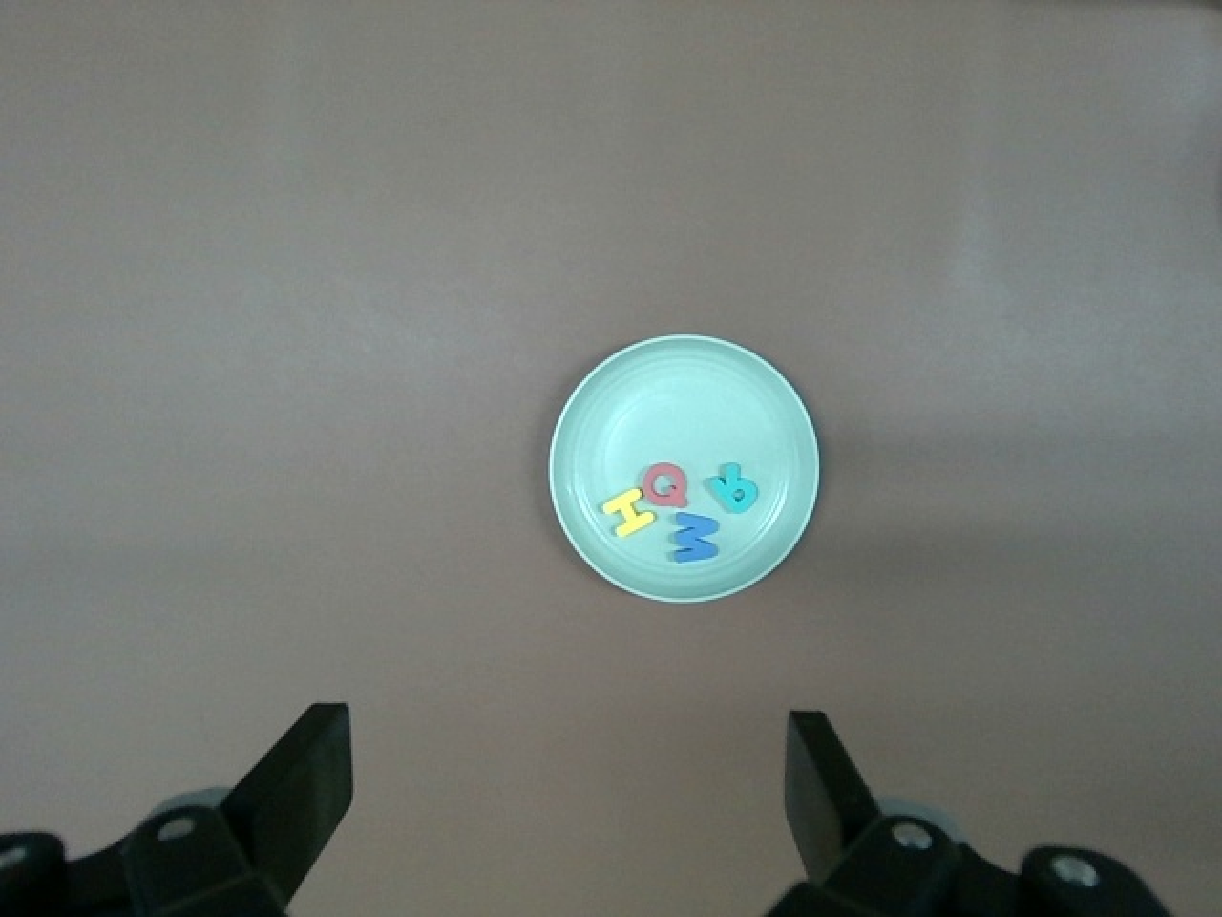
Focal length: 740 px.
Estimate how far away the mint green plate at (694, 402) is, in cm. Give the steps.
Actual size ≈ 19.8 cm
Edge pixels: (550, 468), (818, 468)
Size in the image = 818 - 550 = 268 px
Distance from the camera = focal length · actual size / size in the image = 740 · 19.8 / 268 = 54.7 cm
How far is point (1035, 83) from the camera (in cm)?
54.5
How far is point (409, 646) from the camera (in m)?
0.590
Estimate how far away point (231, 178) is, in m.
0.555
